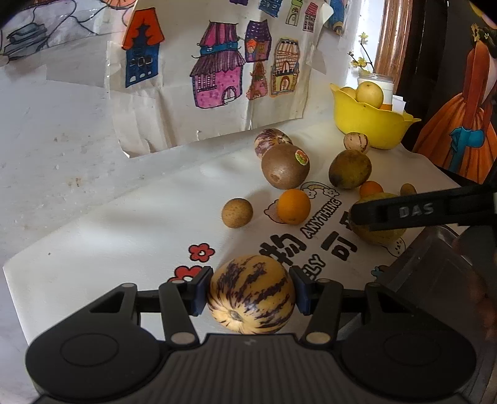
The kiwi at (x=285, y=164) — how wide is it in reality (inches)?
2.1
which one closer to camera, the striped melon at (x=251, y=296) or the yellow bowl at (x=385, y=128)?
striped melon
Give the depth of the kiwi at (x=285, y=164) relative to the camera. (Unit: inches)
9.7
